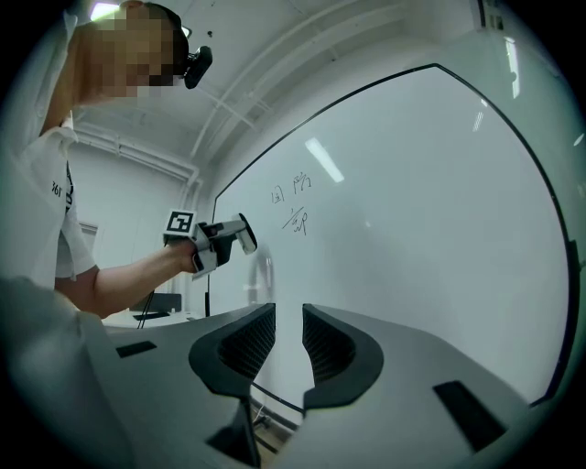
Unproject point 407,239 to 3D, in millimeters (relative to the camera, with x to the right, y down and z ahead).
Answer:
(197, 11, 194)

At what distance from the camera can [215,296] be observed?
1.938ft

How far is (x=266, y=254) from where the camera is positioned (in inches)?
16.13

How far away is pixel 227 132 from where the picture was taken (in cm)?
185.9

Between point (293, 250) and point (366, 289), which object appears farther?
point (293, 250)

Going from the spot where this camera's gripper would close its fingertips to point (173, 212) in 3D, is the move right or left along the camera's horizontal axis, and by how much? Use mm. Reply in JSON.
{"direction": "left", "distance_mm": 264}

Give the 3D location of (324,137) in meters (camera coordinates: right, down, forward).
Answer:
(0.094, -0.275, 0.346)

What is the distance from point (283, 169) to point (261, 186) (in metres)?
0.114

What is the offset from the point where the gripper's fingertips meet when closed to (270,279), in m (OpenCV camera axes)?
(-0.054, 0.081, 0.272)

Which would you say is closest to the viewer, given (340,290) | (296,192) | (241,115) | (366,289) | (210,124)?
(366,289)

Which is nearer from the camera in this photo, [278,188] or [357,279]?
[357,279]

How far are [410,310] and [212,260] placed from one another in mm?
399

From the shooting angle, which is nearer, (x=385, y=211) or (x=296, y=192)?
(x=385, y=211)

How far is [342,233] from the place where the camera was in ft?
0.901

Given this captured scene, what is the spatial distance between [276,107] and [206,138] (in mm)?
1378

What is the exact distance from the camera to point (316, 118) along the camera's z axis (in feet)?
1.234

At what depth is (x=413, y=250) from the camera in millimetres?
185

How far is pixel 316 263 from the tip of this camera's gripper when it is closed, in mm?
204

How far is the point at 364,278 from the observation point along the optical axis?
229 mm

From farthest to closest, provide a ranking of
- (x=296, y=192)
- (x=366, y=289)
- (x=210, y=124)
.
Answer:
(x=210, y=124) → (x=296, y=192) → (x=366, y=289)

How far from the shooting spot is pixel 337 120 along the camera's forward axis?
0.324 meters

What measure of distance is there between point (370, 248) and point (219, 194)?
0.869 metres

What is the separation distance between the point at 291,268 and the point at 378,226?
220 mm

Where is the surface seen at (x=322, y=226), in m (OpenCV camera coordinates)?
(0.070, -0.014, 0.308)

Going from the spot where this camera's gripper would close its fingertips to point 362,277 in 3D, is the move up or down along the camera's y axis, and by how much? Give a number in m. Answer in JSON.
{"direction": "down", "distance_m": 0.029}

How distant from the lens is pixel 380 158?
0.242 metres

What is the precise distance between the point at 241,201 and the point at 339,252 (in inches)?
18.93
